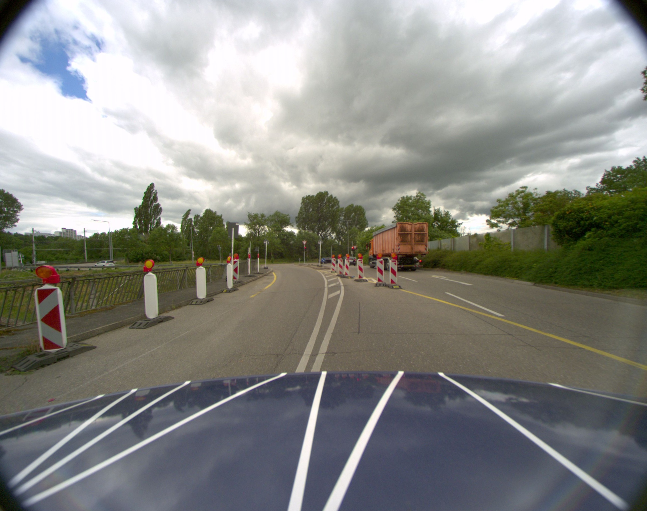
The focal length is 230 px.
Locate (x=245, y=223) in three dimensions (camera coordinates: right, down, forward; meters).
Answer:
(-24.69, -10.57, 70.52)

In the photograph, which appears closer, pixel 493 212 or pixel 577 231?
pixel 577 231

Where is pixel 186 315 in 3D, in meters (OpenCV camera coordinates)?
(-4.12, 1.71, 6.76)

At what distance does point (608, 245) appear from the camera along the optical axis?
7461mm

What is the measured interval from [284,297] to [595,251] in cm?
1081

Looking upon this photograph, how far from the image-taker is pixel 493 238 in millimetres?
14377

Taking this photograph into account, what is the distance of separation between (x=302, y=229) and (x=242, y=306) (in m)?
69.0

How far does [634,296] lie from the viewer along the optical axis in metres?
6.43

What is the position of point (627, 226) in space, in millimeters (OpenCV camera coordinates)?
(9688, -1000, 7280)

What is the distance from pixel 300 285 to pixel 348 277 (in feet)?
19.8

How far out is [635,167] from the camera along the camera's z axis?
84.5 ft

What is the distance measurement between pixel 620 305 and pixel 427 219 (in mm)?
38666

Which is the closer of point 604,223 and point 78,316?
point 604,223

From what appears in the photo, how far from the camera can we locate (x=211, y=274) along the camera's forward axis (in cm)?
1255

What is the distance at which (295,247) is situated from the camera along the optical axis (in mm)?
70375

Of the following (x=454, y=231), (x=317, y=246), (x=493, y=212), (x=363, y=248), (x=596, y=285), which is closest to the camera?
(x=596, y=285)

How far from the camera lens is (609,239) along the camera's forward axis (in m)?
7.46

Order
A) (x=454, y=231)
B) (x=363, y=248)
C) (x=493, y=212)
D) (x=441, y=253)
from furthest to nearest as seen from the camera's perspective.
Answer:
(x=454, y=231) → (x=363, y=248) → (x=441, y=253) → (x=493, y=212)

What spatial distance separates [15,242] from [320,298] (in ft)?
380

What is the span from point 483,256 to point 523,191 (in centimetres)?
404

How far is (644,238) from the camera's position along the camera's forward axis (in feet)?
22.2

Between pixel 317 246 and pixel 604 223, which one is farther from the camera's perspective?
pixel 317 246

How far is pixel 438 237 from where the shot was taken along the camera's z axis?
138 feet
